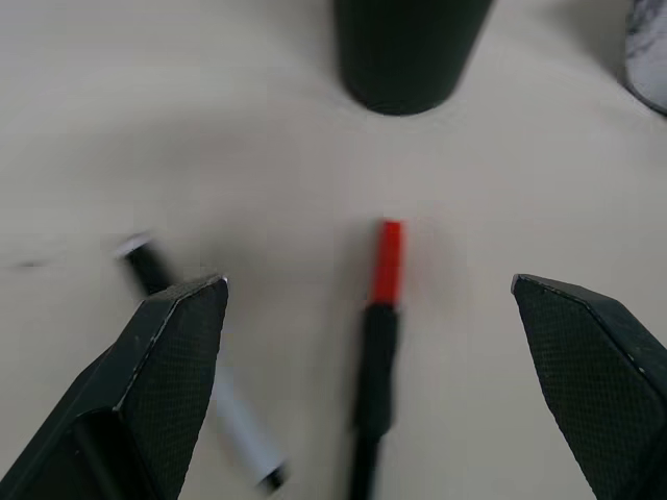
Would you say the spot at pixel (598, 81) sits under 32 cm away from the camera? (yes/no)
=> yes
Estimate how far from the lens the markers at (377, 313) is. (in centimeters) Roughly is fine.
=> ~15 cm
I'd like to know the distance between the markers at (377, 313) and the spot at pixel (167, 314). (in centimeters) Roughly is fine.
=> ~9 cm
